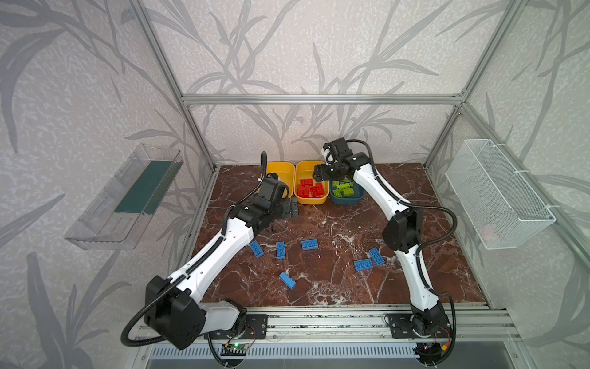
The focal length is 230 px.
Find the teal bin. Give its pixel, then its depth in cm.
(353, 200), 107.7 cm
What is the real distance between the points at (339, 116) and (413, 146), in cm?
45.1
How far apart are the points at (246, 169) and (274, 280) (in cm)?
61.2
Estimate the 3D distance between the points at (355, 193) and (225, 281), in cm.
67.0
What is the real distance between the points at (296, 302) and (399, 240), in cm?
44.1
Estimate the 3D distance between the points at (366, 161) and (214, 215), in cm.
73.1
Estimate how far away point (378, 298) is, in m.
0.81
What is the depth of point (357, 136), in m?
1.14
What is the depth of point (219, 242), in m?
0.48
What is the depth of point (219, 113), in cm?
103.3
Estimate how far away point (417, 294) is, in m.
0.65
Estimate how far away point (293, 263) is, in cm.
89.2
